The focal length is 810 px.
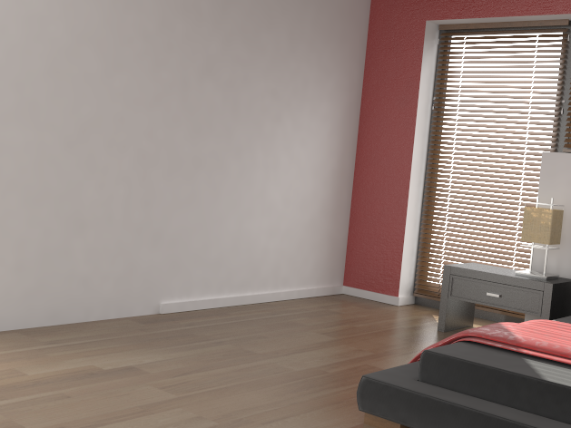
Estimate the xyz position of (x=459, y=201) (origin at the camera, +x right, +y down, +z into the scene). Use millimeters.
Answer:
(1262, -91, 5885)

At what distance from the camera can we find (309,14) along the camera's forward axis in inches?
221

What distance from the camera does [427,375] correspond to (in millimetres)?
3136

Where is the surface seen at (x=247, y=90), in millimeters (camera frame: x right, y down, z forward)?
(-248, -806, 5205)

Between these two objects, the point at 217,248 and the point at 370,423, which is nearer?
the point at 370,423

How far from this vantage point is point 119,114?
4.43 metres

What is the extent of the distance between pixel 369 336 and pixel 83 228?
177 cm

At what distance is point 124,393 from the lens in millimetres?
3229

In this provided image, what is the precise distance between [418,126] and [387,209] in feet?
2.18

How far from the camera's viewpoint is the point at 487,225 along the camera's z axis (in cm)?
575

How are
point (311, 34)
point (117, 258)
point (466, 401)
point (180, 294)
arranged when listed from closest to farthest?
1. point (466, 401)
2. point (117, 258)
3. point (180, 294)
4. point (311, 34)

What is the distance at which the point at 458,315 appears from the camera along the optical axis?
5.28 metres

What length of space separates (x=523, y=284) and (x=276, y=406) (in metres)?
2.16

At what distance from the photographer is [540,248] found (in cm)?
491

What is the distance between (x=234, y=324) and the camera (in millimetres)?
4759

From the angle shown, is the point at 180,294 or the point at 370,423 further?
the point at 180,294

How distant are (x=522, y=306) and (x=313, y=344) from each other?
1.32 m

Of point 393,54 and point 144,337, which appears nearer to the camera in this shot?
point 144,337

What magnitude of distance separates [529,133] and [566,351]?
2.68m

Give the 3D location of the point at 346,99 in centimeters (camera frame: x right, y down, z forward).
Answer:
(46, -87, 606)

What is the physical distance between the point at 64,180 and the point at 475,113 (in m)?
3.09

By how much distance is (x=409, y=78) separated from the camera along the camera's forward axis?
234 inches

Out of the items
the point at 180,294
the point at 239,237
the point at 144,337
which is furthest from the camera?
the point at 239,237
